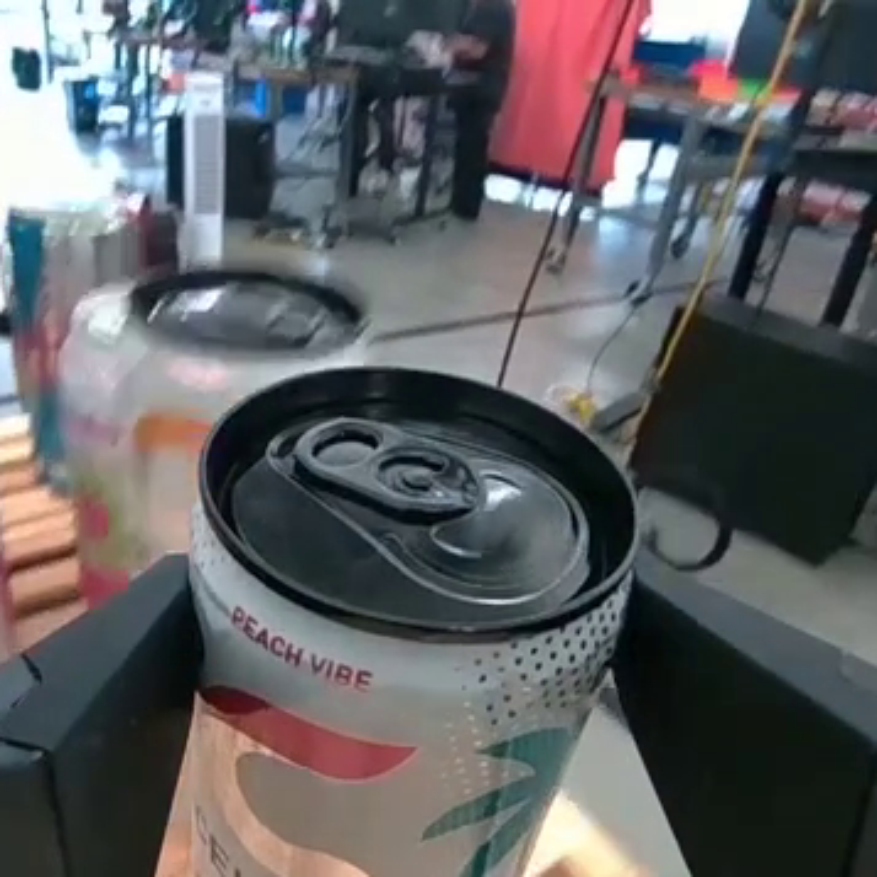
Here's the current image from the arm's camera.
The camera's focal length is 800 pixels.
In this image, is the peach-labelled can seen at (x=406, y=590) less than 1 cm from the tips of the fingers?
no
